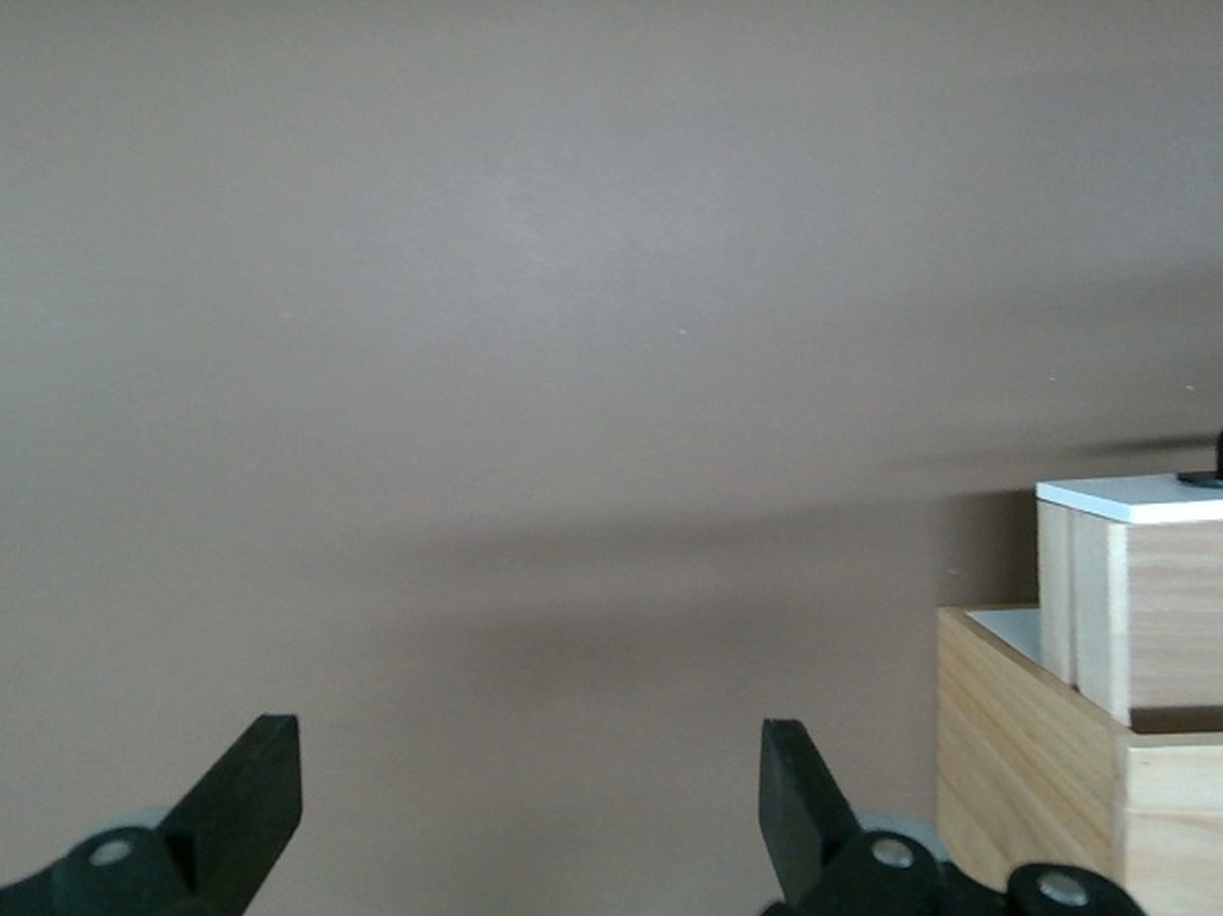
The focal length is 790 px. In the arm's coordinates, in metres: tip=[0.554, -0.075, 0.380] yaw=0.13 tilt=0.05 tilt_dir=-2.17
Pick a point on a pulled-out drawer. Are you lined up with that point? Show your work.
Pulled-out drawer: at (1139, 595)
Spot straight below the gripper: (587, 457)
Gap right in the picture ~ 0.268 m
Gap up in the picture ~ -0.044 m
Picture right, in the arm's axes = (cos(yaw), sin(yaw)) = (cos(0.13), sin(0.13)) = (0.992, 0.130)
Picture up, in the arm's axes = (-sin(yaw), cos(yaw)) = (-0.130, 0.992)
Move = gap right * picture right + gap up * picture up = 0.268 * (0.992, 0.130) + (-0.044) * (-0.130, 0.992) = (0.272, -0.009) m
Goal = tip + move = (0.554, -0.075) + (0.272, -0.009) = (0.826, -0.084) m
Distance to move = sqrt(0.272**2 + (-0.009)**2) = 0.272 m
Lined up (within 0.02 m)? 0.272 >= 0.02, so no
